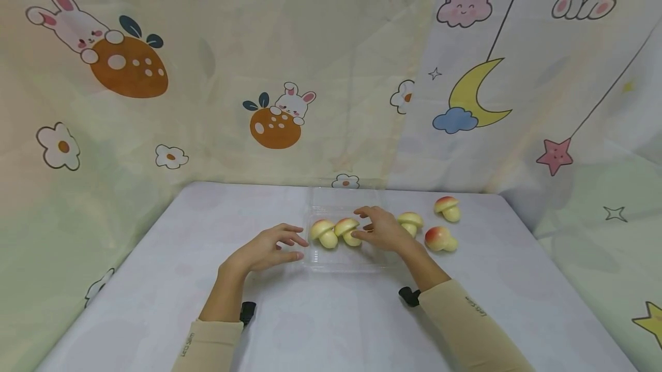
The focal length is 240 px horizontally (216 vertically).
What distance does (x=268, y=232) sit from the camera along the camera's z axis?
1.591ft

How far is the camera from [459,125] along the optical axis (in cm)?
61.5

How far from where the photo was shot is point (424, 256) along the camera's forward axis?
431 millimetres

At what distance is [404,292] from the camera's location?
1.563 ft

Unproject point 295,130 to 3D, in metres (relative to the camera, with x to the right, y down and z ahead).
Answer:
(-0.087, -0.158, 0.624)

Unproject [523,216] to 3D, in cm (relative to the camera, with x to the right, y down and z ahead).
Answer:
(54.4, 9.8, 67.7)

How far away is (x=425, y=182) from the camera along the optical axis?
0.766 meters

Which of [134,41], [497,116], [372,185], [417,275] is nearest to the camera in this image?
[417,275]

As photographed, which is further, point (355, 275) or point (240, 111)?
point (240, 111)

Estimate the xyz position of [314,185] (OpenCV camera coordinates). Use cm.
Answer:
(-4.7, 0.2, 78.4)

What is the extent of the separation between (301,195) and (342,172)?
148mm

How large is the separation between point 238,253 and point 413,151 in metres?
0.535

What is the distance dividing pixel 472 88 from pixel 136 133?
30.75 inches

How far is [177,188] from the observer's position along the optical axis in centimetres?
73.5

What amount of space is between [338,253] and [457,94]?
500 millimetres

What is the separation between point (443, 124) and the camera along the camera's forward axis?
24.37 inches

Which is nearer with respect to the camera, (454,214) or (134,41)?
(134,41)

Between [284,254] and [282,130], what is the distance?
342mm

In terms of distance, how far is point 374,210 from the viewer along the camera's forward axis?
0.535 metres

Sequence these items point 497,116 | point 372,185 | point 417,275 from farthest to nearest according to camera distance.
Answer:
point 372,185 → point 497,116 → point 417,275

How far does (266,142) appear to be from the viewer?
65.4 cm

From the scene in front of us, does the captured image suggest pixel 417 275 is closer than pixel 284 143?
Yes

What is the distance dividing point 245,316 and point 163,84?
1.836 feet
